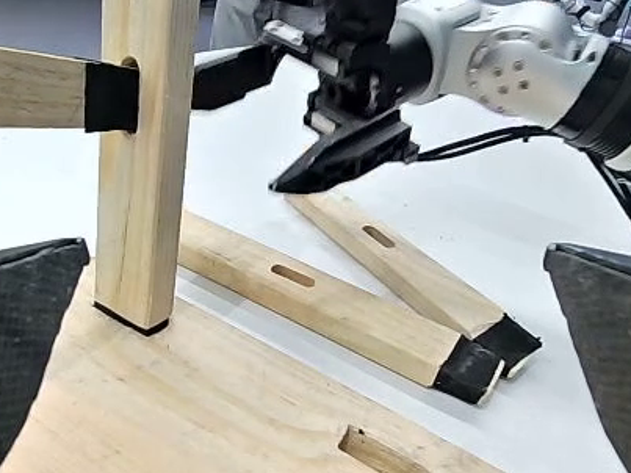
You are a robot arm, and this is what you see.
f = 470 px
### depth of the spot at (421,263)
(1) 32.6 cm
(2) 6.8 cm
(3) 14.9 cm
(1) 32.6 cm

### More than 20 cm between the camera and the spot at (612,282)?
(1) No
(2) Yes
(1) No

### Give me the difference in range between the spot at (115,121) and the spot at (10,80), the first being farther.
2.8 cm

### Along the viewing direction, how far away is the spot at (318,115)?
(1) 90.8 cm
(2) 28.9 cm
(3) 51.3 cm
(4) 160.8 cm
(2) 28.9 cm

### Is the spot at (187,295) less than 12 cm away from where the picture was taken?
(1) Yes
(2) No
(2) No

